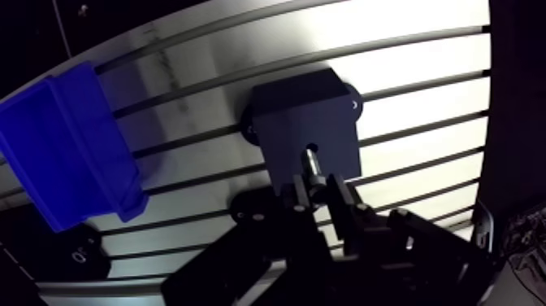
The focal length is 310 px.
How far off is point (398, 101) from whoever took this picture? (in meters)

0.290 m.

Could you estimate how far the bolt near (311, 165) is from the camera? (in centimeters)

19.0 cm.

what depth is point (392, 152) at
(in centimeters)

32.1 cm.

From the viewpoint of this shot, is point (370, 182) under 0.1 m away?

No.

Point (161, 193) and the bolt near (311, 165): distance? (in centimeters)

21.8 cm.

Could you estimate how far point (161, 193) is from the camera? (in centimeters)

34.7 cm.

